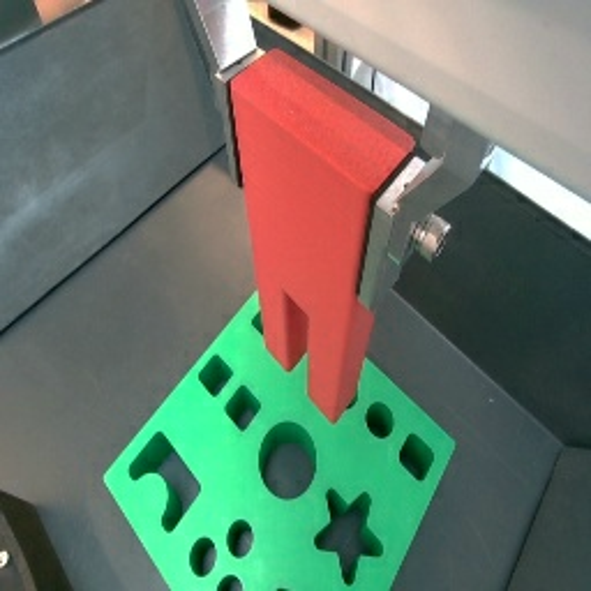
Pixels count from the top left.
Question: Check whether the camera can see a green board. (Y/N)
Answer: Y

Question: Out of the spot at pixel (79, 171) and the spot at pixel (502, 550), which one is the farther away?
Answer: spot at pixel (79, 171)

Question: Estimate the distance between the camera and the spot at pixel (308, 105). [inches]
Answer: 4.7

